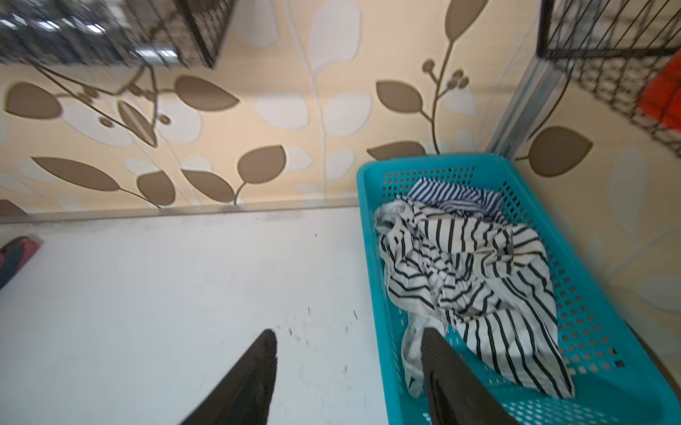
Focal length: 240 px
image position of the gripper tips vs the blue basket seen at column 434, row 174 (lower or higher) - Lower.
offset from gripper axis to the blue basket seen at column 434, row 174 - 16.0 cm right, 5.1 cm down.
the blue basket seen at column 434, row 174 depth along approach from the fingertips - 34.9 cm.
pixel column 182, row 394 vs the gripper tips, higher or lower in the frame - Lower.
